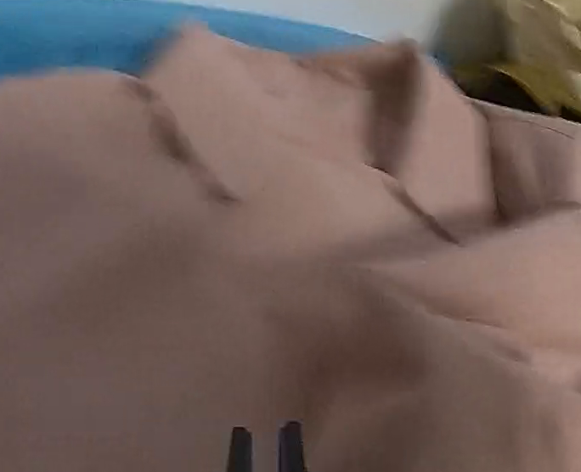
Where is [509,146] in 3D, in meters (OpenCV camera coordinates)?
(0.134, -0.058, 0.300)

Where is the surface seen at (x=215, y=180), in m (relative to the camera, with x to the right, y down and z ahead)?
(-0.031, -0.023, 0.214)

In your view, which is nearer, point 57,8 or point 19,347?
point 19,347

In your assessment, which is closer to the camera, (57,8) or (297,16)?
(57,8)

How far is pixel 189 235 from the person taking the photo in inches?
7.69

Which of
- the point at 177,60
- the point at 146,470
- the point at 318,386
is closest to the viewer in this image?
the point at 146,470

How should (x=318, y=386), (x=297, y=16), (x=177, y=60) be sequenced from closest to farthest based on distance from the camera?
1. (x=318, y=386)
2. (x=177, y=60)
3. (x=297, y=16)

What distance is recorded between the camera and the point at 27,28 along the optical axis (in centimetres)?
27.4

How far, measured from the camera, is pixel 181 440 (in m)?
0.15

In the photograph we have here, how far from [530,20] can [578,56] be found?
0.05 metres

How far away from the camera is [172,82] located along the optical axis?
0.770 ft

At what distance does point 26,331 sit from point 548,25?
37.1 centimetres

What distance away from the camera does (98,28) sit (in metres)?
0.29

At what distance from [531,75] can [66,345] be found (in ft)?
1.12

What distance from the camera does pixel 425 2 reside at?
37.1 cm

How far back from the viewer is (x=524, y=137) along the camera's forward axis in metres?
0.30

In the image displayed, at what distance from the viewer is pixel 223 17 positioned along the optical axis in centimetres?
32.2

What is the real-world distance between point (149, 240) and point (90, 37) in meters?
0.18

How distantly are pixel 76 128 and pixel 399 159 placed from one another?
0.17 m

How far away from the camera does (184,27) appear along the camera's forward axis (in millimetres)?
258

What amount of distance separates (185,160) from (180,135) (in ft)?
0.04

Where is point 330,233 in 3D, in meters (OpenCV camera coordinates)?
(0.017, -0.001, 0.222)

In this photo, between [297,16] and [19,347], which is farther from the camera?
[297,16]
